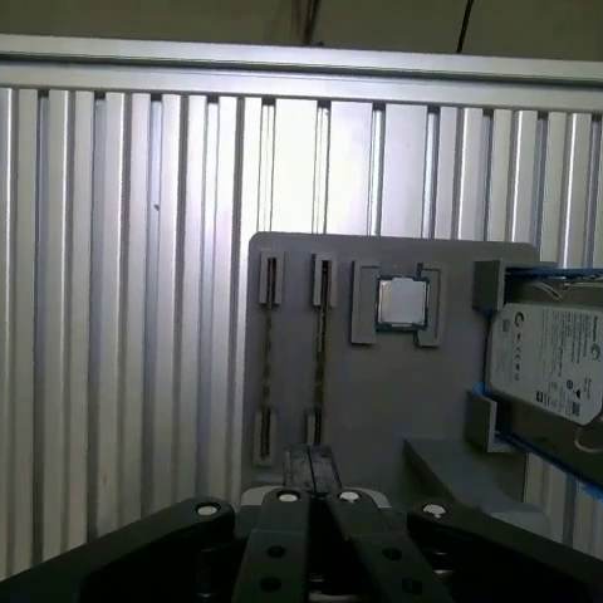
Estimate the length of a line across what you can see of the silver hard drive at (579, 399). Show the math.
Physical size: about 10.0 cm
Edge pixels: (579, 279), (579, 475)
Apparent size = 475 - 279 = 196 px
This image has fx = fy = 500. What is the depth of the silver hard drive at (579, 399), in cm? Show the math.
Distance from the camera = focal length * physical size / apparent size = 500 * 10.0 / 196 = 25.5 cm
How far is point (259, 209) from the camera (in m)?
0.352
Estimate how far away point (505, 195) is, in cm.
35.3
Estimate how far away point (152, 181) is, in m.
0.352
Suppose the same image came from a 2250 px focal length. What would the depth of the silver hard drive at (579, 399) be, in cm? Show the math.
Distance from the camera = focal length * physical size / apparent size = 2250 * 10.0 / 196 = 114.8 cm
